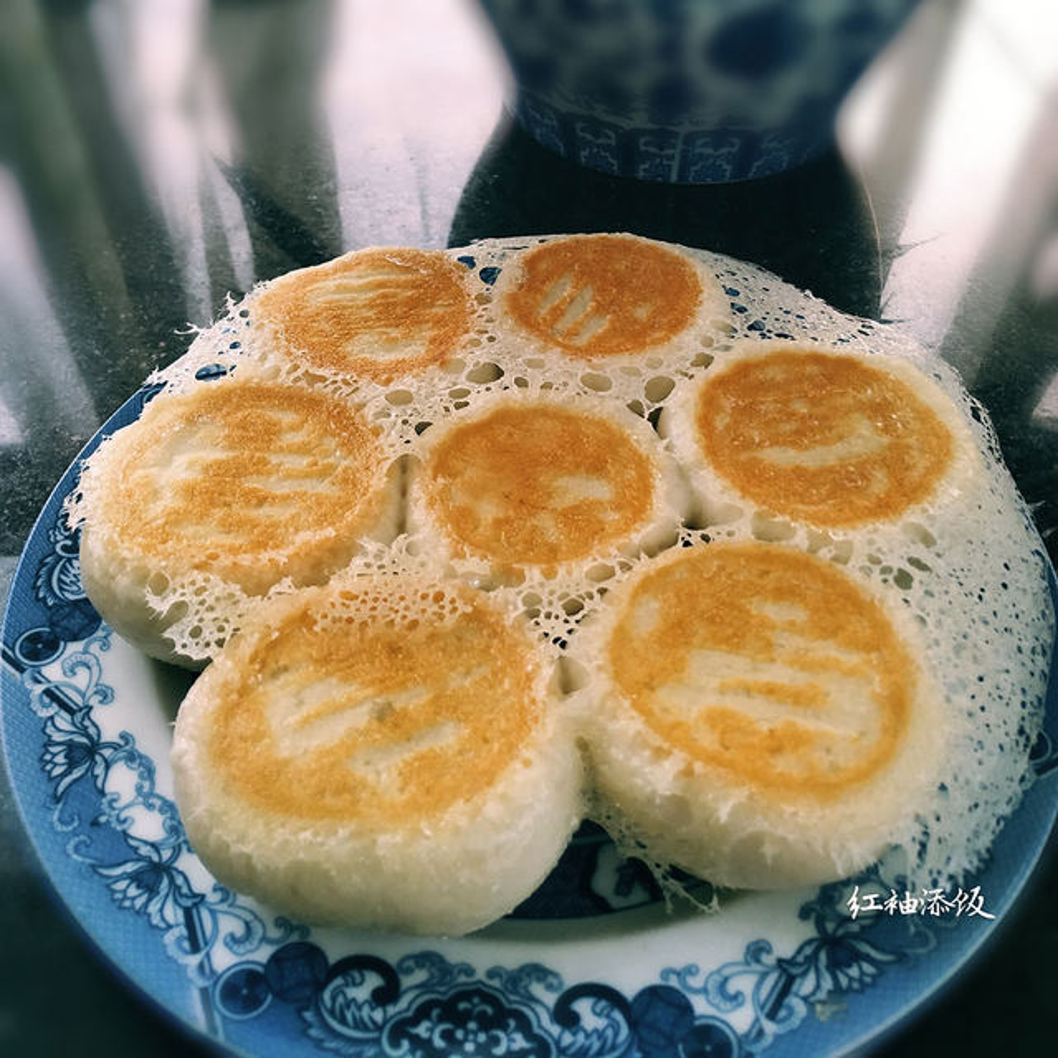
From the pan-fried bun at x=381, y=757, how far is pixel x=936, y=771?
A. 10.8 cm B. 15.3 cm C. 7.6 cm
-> A
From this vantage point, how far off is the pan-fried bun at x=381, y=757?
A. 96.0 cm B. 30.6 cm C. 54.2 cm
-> B
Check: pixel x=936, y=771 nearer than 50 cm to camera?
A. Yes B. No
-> A
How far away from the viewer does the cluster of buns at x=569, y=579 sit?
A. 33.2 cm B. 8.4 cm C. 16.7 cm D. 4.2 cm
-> A
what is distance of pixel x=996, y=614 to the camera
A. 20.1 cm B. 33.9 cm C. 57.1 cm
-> B
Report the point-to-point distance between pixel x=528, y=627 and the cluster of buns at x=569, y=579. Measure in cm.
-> 1.4 cm
